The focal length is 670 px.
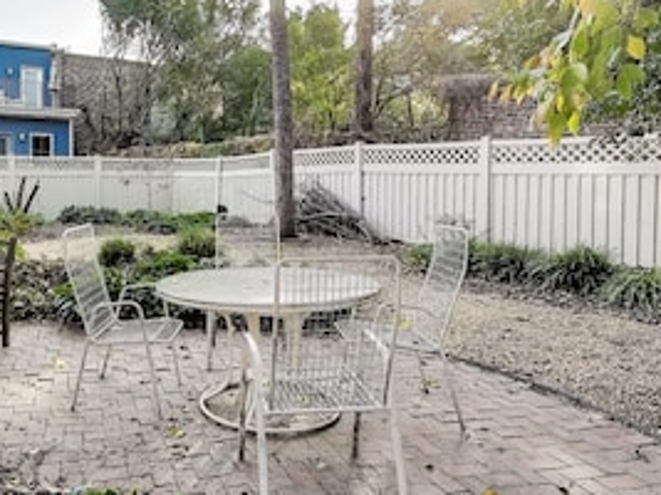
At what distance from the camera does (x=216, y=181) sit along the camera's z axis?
46.2ft

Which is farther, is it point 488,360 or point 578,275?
point 578,275

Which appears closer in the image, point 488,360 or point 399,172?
point 488,360

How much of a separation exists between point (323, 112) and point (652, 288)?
38.1ft

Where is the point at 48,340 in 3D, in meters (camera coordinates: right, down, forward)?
(-2.15, 0.72, 4.88)

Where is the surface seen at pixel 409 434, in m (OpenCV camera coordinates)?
(0.33, 0.89, 3.61)

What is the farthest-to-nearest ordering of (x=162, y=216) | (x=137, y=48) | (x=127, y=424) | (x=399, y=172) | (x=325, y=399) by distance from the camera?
(x=137, y=48) → (x=162, y=216) → (x=399, y=172) → (x=127, y=424) → (x=325, y=399)

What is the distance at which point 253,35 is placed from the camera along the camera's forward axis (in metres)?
20.8

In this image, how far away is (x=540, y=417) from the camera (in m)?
4.03

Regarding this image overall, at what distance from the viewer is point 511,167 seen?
879cm

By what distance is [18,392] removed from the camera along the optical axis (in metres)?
3.71

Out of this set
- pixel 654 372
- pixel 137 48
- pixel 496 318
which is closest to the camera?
pixel 654 372

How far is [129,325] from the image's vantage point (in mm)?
3764

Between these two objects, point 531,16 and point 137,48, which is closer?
point 531,16

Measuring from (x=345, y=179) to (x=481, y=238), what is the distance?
291cm

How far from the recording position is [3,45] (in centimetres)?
2022

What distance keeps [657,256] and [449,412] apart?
449 cm

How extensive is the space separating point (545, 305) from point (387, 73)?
965 cm

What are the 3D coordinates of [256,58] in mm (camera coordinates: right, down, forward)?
(-2303, -5763, 20051)

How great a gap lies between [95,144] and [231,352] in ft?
61.7

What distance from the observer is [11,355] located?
14.5 feet

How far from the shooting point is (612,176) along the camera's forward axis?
789 centimetres

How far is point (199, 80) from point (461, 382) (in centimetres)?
1733
